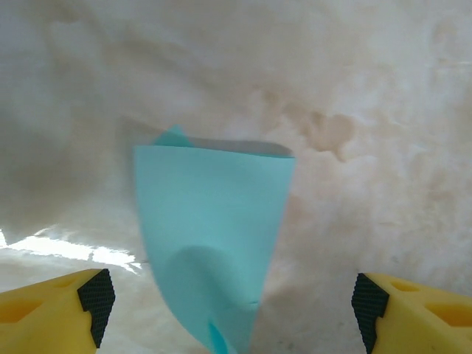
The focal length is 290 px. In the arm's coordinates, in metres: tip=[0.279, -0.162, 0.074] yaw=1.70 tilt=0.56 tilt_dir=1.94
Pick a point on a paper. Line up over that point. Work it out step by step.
Paper: at (214, 236)
Where the gripper would land: (170, 216)
Offset right in the picture ≈ 0.023 m
Offset up in the picture ≈ -0.017 m
Picture right, in the arm's axes = (cos(yaw), sin(yaw)) = (cos(1.70), sin(1.70)) = (-0.129, 0.992)
Picture up, in the arm's axes = (-sin(yaw), cos(yaw)) = (-0.992, -0.129)
Move = offset right · picture right + offset up · picture up = 0.023 · (-0.129, 0.992) + (-0.017) · (-0.992, -0.129) = (0.014, 0.025) m
Target = tip + move = (0.279, -0.162) + (0.014, 0.025) = (0.293, -0.137) m
Length of the move = √(0.014² + 0.025²) = 0.029 m
Lined up before moving (within 0.02 m)? 0.029 ≥ 0.02, so no
